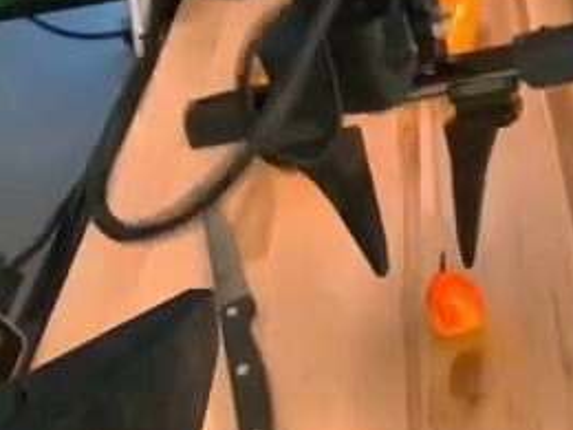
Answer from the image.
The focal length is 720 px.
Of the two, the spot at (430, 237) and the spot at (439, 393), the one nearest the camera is the spot at (439, 393).
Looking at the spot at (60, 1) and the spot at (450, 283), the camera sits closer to the spot at (450, 283).
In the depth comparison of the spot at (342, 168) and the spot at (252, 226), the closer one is the spot at (342, 168).
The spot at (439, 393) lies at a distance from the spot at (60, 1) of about 592 mm.
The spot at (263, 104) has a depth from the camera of 319 mm.
